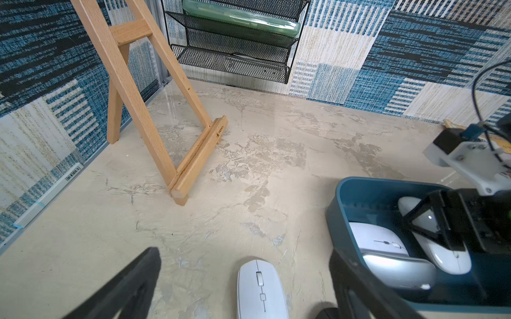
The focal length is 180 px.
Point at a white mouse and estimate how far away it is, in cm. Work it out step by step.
Location: (261, 299)
Edge pixels: (237, 289), (282, 289)
Size in the image = 282 - 237 = 45 px
Actual size ≈ 5.4 cm
Distance from the camera = focal length × actual size / size in the image = 180 × 5.4 / 45 = 21.6 cm
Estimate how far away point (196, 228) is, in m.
0.272
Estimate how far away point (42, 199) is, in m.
0.311
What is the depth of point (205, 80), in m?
0.615
